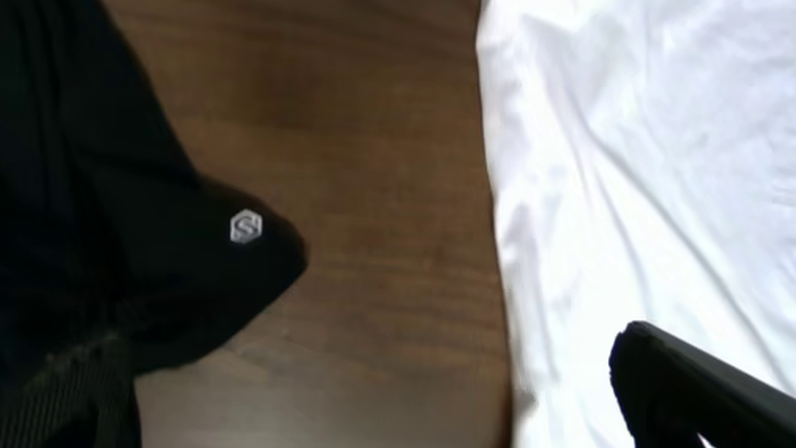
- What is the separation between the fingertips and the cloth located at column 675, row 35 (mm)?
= 356
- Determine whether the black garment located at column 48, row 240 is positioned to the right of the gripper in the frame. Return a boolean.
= false
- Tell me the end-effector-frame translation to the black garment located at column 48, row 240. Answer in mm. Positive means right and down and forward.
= -160, 70, 139
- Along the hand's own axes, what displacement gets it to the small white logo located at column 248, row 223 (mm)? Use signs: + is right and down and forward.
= -69, 81, 173
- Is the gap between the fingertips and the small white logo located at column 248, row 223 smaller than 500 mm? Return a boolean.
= true
